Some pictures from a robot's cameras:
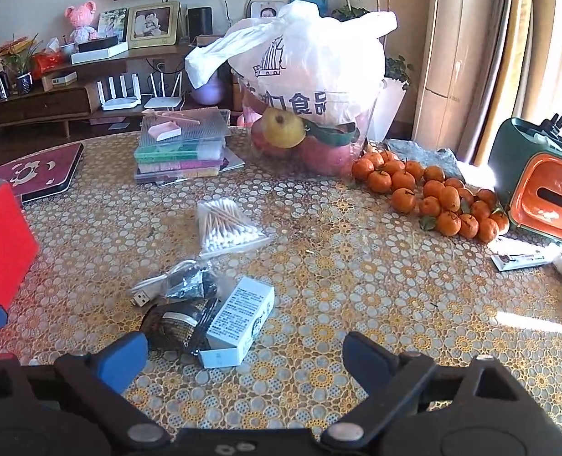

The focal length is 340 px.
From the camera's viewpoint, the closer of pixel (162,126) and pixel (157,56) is pixel (162,126).
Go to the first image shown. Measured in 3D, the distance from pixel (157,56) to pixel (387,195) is 1.537 m.
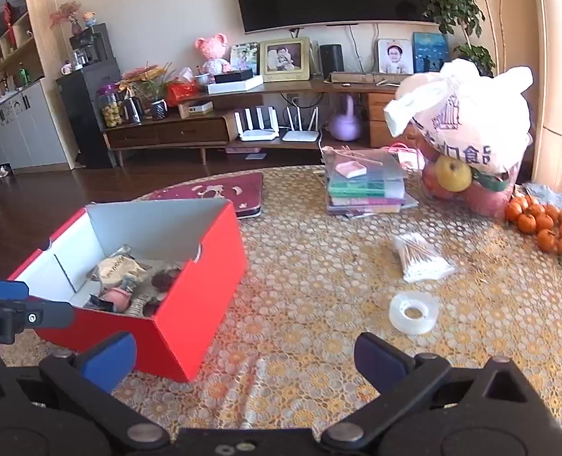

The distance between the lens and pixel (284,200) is 0.650 m.
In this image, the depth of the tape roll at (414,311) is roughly 0.379 m.
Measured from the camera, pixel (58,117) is 2.581 m away.
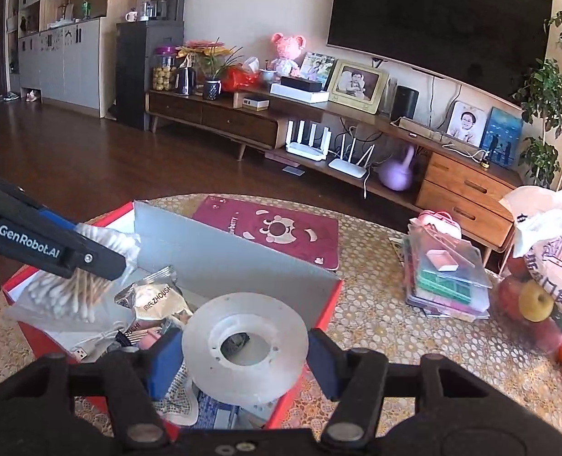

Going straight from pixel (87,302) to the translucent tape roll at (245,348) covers 0.109 m.
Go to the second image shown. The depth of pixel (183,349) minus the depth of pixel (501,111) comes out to -0.105 m.
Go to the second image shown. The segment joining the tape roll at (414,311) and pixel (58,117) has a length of 3.341 m.
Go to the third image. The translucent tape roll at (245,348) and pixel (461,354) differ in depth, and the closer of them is the translucent tape roll at (245,348).
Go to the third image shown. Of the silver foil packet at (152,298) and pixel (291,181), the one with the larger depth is pixel (291,181).
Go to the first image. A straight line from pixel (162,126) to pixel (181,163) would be 0.087 m long.
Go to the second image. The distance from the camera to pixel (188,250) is 0.502 m.
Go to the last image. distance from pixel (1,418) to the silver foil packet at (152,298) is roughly 0.338 m
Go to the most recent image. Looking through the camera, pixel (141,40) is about 2.108 m away.
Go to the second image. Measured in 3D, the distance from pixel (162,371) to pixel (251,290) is 0.167 m.
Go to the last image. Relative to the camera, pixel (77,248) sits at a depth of 0.140 m.
